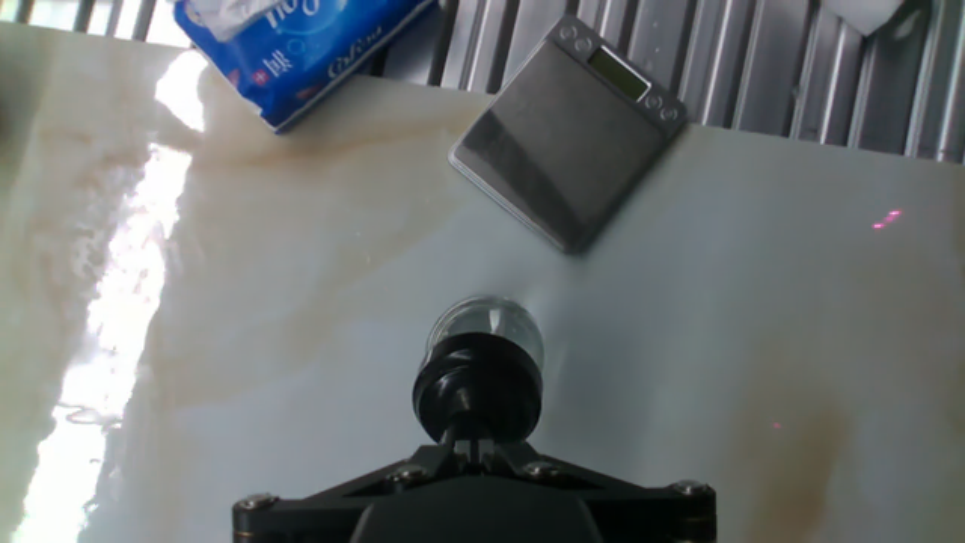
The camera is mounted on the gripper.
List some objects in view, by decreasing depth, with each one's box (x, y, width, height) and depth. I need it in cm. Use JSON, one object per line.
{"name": "gray digital scale", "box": [449, 17, 237, 236], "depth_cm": 43.9}
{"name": "blue tissue pack", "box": [175, 0, 261, 131], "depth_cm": 41.1}

